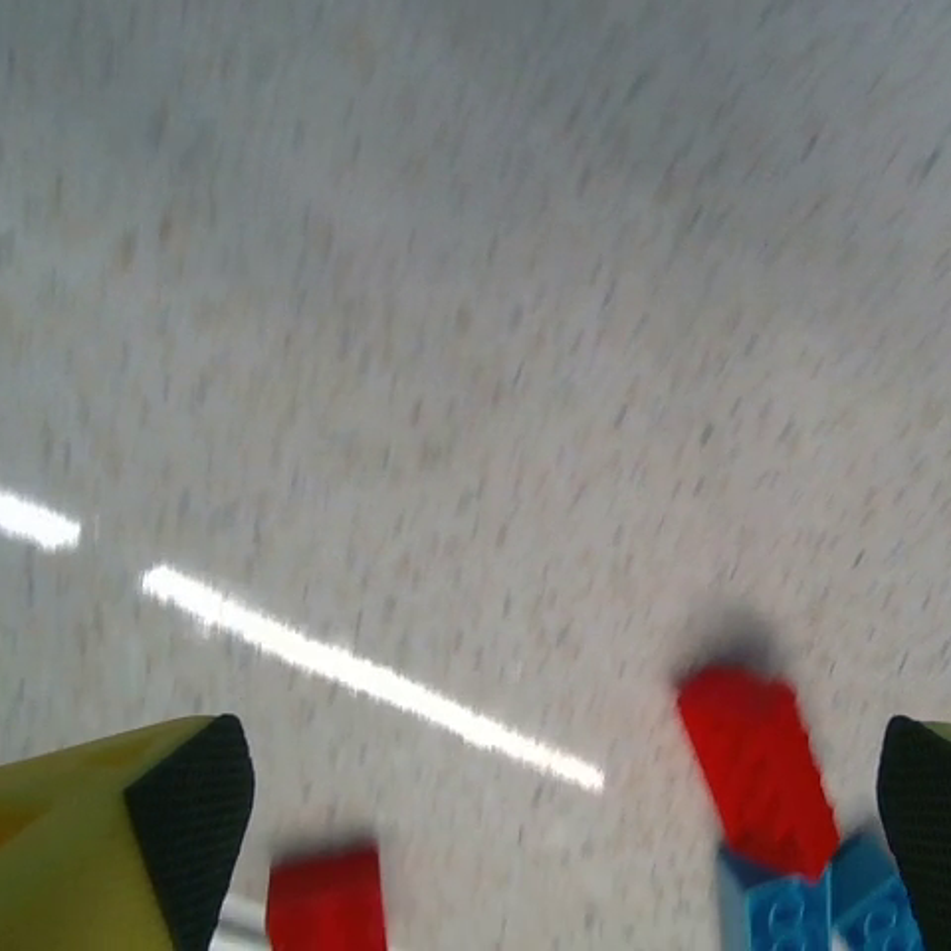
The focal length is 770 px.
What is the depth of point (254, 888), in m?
0.227
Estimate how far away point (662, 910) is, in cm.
26.9
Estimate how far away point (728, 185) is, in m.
0.213
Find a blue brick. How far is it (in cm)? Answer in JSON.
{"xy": [773, 912], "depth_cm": 25.2}
